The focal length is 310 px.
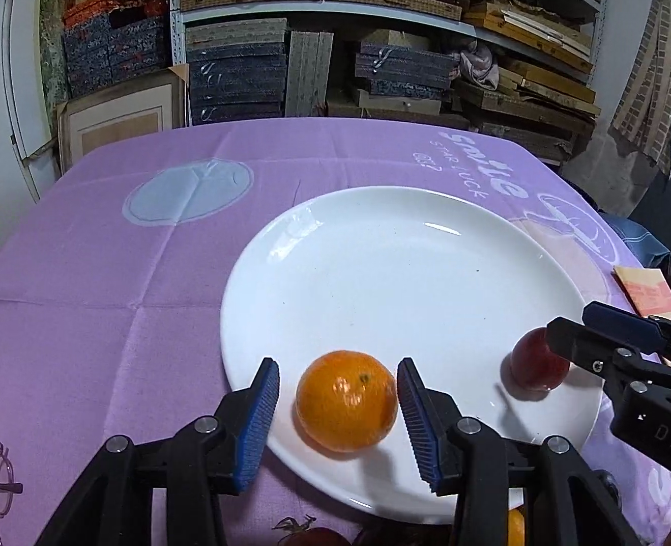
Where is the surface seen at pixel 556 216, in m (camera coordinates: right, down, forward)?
(0.311, -0.083, 0.357)

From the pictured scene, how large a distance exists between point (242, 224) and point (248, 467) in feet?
0.807

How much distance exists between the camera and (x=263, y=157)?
39.7cm

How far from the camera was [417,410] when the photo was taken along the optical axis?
3.35 inches

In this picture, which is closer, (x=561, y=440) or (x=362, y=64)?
(x=561, y=440)

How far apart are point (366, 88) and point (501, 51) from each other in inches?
28.46

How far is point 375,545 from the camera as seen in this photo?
9.5 cm

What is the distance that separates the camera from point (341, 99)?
120.2 cm

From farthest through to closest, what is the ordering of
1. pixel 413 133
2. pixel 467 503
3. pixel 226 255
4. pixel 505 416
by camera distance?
pixel 413 133 → pixel 226 255 → pixel 505 416 → pixel 467 503

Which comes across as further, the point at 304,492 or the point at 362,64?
the point at 362,64

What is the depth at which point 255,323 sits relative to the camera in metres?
0.177

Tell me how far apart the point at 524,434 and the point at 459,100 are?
1.423 meters

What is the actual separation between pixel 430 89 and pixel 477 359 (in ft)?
4.153

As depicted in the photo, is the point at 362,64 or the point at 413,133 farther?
the point at 362,64

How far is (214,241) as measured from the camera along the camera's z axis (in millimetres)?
264

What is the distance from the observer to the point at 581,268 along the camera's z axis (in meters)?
0.278

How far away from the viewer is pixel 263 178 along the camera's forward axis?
0.353m

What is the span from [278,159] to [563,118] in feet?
4.690

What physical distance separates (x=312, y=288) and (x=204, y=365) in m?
0.090

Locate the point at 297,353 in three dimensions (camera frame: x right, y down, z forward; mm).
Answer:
(-23, 48, 182)

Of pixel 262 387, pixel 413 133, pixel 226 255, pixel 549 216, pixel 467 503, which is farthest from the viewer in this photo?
pixel 413 133

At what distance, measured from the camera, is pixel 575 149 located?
125.9cm

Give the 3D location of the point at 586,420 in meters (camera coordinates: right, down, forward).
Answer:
(0.143, 0.082, 0.120)
